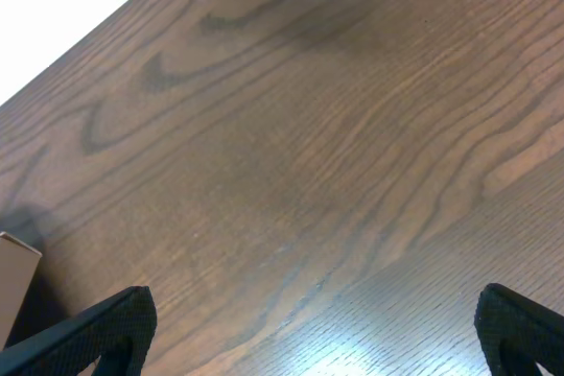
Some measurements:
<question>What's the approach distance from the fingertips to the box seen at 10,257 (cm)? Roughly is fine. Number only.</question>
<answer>18</answer>
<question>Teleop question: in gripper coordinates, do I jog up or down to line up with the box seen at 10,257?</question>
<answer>down</answer>
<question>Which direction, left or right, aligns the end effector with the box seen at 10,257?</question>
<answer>left</answer>
